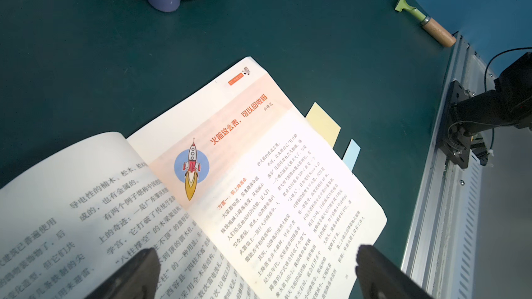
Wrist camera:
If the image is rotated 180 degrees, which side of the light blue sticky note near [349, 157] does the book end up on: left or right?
right
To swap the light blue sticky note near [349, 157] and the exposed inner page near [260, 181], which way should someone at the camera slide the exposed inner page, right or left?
right
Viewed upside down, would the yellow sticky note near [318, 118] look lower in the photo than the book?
yes
